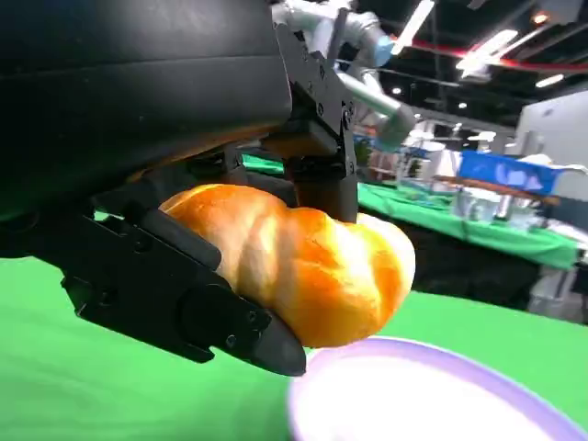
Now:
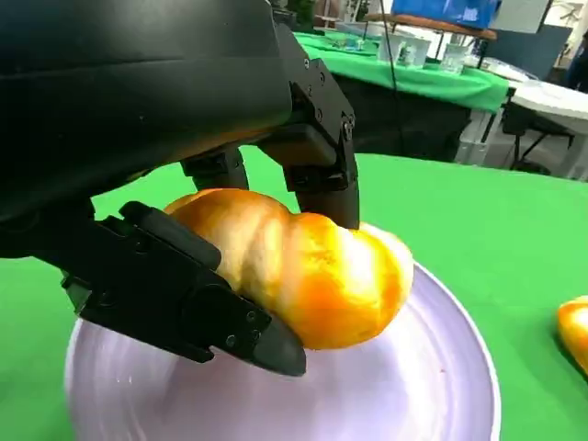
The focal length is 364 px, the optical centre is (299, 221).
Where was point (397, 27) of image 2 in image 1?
[465, 188]
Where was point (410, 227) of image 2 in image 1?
[513, 370]
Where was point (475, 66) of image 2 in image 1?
[541, 227]
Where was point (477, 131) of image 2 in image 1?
[549, 287]
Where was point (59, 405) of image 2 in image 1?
out of view
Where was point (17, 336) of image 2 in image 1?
[218, 411]
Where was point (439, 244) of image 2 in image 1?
[547, 391]
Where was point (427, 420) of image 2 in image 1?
out of view
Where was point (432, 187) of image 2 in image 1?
[523, 336]
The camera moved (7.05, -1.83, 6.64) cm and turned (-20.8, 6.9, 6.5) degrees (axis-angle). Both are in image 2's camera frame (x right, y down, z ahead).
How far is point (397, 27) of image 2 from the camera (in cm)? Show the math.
In image 1: (465, 188)
Lens distortion: small
Corrected for the turn = (465, 188) rotated by (20.8, -6.9, -6.5) degrees = (417, 31)
Parallax in x = 417 - 397 = 20 px
Pixels from centre = 417 - 299 = 118 px
Depth = (focal length * move right - pixels from centre * move ahead) / parallax = (364 * 7.05 - 118 * 6.64) / 20 = (2566.2 - 783.52) / 20 = 1782.68 / 20 = 89.1 cm
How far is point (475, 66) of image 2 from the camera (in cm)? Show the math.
In image 1: (541, 227)
Lens distortion: small
Corrected for the turn = (541, 227) rotated by (20.8, -6.9, -6.5) degrees = (489, 68)
Parallax in x = 489 - 475 = 14 px
Pixels from centre = 489 - 299 = 190 px
Depth = (focal length * move right - pixels from centre * move ahead) / parallax = (364 * 7.05 - 190 * 6.64) / 14 = (2566.2 - 1261.6) / 14 = 1304.6 / 14 = 93.2 cm
